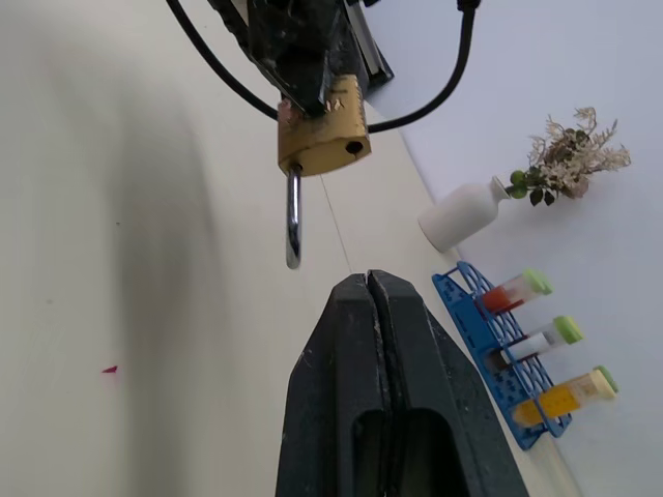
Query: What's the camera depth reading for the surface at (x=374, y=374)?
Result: ~63mm
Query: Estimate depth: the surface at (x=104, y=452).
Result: ~157mm
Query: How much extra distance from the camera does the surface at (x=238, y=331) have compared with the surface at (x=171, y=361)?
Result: ~45mm
